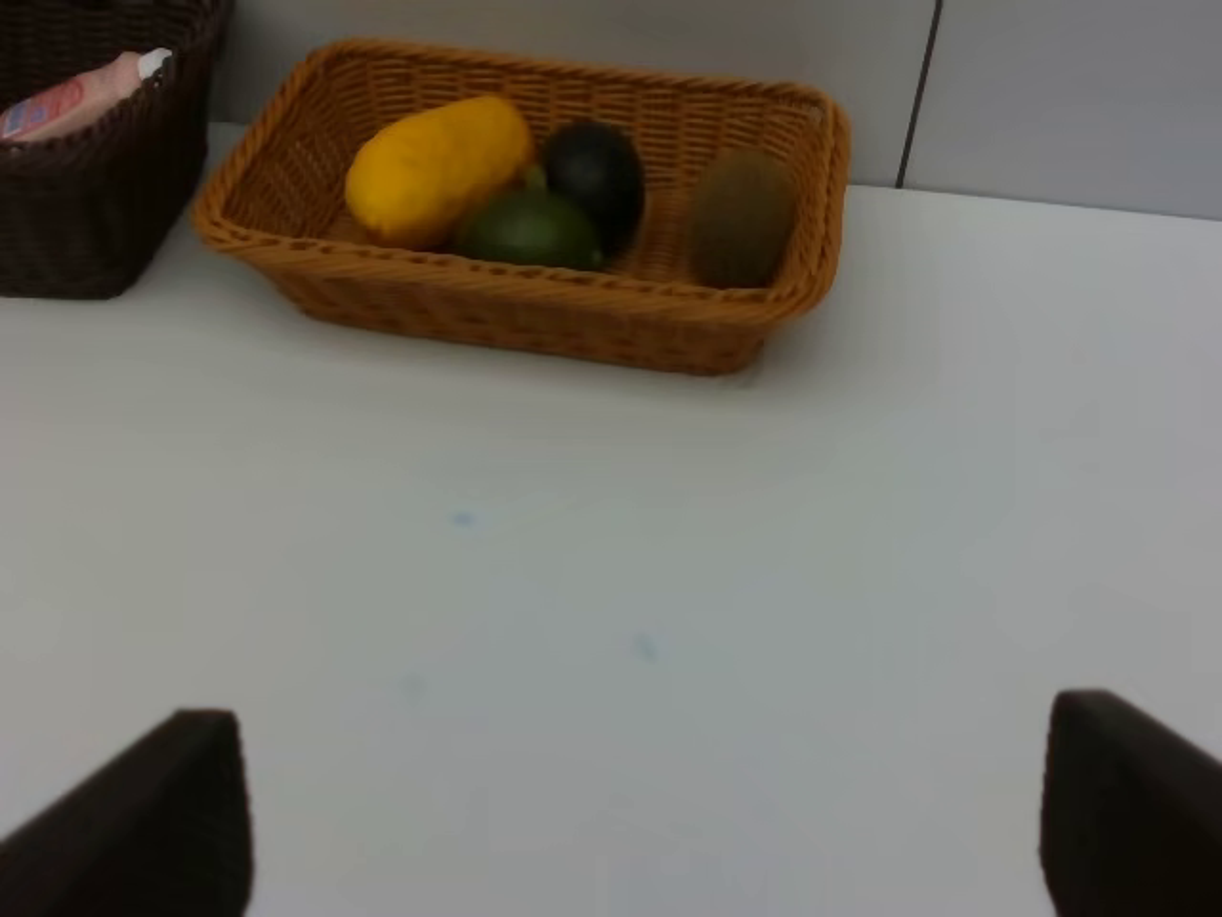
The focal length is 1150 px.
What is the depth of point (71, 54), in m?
0.669
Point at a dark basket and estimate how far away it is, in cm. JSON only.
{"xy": [90, 199], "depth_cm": 54.0}
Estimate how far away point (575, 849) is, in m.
0.390
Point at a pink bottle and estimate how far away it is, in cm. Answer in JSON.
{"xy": [69, 106], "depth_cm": 60.8}
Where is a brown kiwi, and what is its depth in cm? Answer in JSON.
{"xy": [745, 201], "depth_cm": 56.0}
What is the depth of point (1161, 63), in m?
0.601
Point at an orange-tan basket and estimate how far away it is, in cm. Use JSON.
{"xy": [270, 211], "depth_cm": 57.9}
